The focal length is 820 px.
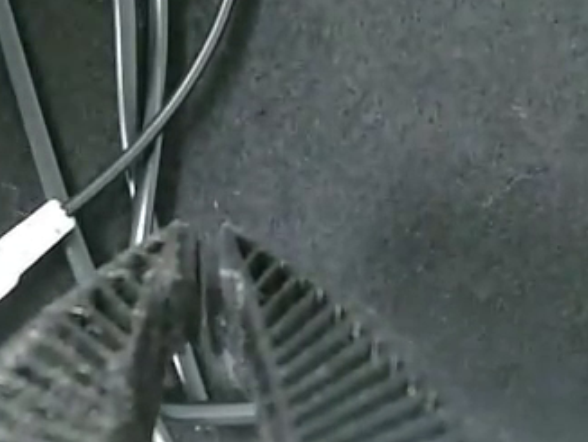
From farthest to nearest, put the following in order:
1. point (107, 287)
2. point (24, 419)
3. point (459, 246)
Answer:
point (459, 246) > point (107, 287) > point (24, 419)

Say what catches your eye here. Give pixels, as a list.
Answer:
- thin black cable (190, 354)

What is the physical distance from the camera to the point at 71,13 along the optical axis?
0.177 meters

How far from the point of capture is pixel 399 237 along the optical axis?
17.6 centimetres

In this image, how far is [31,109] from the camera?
173 millimetres

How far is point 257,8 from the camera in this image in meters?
0.177

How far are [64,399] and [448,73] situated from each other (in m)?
0.113

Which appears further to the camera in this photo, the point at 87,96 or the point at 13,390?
the point at 87,96

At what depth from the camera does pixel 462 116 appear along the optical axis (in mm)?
176

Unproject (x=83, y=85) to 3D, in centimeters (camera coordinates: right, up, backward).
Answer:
(-4.6, 3.0, -17.7)

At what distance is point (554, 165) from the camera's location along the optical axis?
0.577 feet

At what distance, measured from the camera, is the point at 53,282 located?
176mm

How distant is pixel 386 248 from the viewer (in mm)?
176

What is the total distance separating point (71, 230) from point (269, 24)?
6.1 centimetres

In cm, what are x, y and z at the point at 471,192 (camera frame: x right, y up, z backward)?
(3.8, 0.6, -17.6)

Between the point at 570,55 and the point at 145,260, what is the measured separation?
0.349 ft

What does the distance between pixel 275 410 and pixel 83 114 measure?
0.100 m

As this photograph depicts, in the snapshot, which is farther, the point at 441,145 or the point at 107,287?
the point at 441,145
